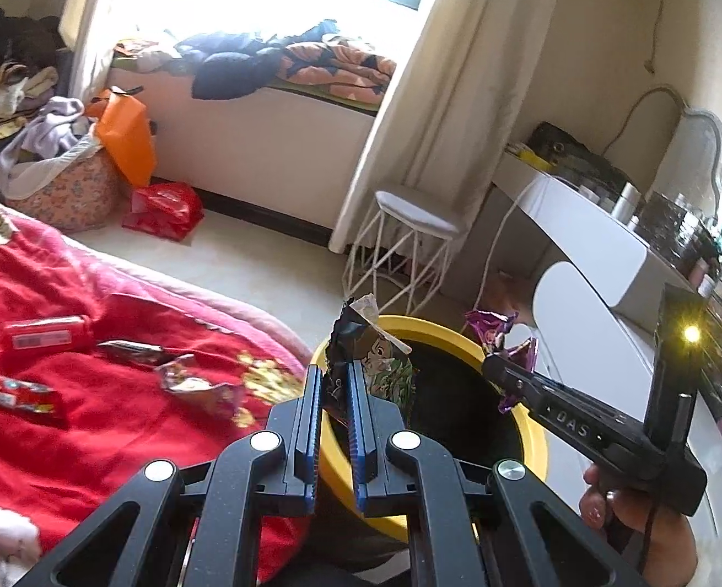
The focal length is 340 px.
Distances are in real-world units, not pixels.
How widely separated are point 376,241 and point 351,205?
0.161 m

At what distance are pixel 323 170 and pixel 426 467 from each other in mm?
1465

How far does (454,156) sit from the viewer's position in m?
1.246

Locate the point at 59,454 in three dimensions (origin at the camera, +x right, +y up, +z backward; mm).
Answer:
(-209, -116, -147)

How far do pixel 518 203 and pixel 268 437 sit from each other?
1.137 meters

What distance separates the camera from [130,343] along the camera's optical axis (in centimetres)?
24.5

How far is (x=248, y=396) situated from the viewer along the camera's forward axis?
270mm

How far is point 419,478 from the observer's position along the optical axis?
0.067 meters

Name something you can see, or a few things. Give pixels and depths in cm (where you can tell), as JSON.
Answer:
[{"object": "white dresser", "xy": [593, 232], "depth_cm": 62.3}, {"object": "window seat", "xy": [274, 109]}]

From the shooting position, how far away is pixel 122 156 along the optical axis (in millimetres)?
1064

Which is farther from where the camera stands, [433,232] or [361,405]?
[433,232]

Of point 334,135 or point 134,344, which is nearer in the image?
point 134,344

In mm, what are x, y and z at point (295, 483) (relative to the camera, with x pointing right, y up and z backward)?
(-14, -43, -67)

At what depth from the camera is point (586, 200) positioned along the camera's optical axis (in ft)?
2.194

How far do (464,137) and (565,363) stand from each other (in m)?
0.956

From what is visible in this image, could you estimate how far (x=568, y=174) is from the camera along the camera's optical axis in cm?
104.5

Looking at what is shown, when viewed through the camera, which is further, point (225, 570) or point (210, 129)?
point (210, 129)

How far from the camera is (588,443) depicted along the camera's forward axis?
0.128 m
